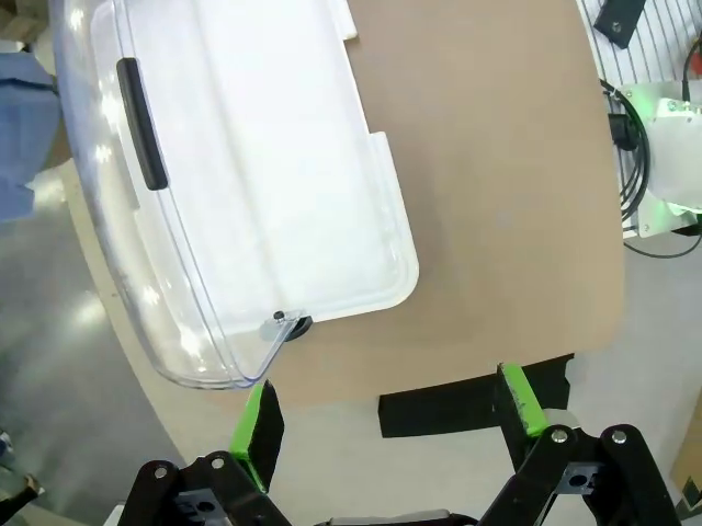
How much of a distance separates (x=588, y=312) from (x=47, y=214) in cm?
203.7

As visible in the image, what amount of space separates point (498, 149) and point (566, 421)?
0.342 meters

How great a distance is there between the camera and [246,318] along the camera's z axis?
0.464m

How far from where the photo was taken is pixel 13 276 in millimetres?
1634

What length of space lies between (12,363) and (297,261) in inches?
105.65

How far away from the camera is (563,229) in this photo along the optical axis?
1.306 feet

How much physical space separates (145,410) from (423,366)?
1.830 metres

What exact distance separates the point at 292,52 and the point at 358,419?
121.3 centimetres

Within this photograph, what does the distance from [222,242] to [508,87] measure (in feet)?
1.173

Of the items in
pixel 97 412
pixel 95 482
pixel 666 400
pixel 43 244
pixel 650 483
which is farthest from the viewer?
pixel 95 482

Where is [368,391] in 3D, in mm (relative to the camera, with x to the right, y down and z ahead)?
(24, 159, 496)

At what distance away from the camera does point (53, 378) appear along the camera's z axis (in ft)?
6.029

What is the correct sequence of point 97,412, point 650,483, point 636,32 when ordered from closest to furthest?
1. point 650,483
2. point 636,32
3. point 97,412

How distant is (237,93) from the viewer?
388mm

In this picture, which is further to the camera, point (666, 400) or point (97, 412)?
point (97, 412)

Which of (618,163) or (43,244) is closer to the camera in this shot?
(618,163)

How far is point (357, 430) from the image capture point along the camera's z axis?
4.388 feet

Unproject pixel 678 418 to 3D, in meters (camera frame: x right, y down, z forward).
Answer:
(1.435, 0.654, 1.212)

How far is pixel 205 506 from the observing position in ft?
0.296

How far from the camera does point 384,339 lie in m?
0.467

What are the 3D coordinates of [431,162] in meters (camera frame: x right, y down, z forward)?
(0.085, -0.109, 0.394)

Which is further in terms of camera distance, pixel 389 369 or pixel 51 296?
pixel 51 296

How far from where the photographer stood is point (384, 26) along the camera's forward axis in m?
0.353
